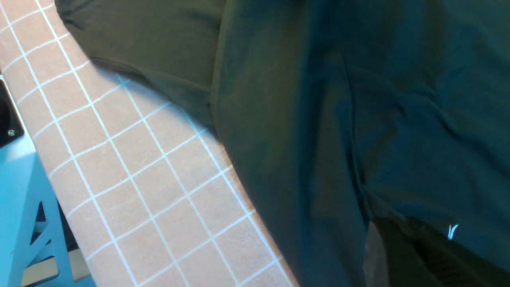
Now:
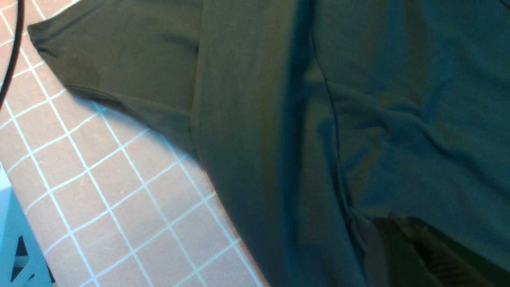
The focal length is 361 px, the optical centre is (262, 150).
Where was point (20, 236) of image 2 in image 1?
[40, 202]
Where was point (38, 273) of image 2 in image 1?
[54, 239]
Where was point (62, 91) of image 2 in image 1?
[86, 62]
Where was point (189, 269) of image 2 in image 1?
[205, 236]
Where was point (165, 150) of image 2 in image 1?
[185, 123]
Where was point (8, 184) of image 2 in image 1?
[33, 149]
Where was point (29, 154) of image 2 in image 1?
[54, 122]
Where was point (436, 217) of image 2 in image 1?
[445, 197]
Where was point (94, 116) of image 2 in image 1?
[117, 88]
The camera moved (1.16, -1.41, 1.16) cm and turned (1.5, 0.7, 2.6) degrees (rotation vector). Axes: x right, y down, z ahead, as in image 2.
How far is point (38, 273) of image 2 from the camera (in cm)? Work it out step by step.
Match in image 1: (54, 239)
Lens distortion: small
Corrected for the turn = (54, 239) rotated by (-1.5, -0.7, -2.6) degrees = (51, 259)
Shift in y = 259 - 273 = -14 px
Pixels from centre = 259 - 150 = 109 px
Depth = (focal length × move down - pixels from centre × move ahead) / shift = (361 × (-1.41) - 109 × 1.16) / (-14) = (-509.01 - 126.44) / (-14) = -635.45 / (-14) = 45.4 cm
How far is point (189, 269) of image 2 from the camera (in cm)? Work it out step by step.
Match in image 1: (205, 236)
Lens distortion: small
Corrected for the turn = (205, 236) rotated by (-1.5, -0.7, -2.6) degrees = (204, 249)
Shift in y = 249 - 269 = -20 px
Pixels from centre = 249 - 150 = 99 px
Depth = (focal length × move down - pixels from centre × move ahead) / shift = (361 × (-1.41) - 99 × 1.16) / (-20) = (-509.01 - 114.84) / (-20) = -623.85 / (-20) = 31.2 cm
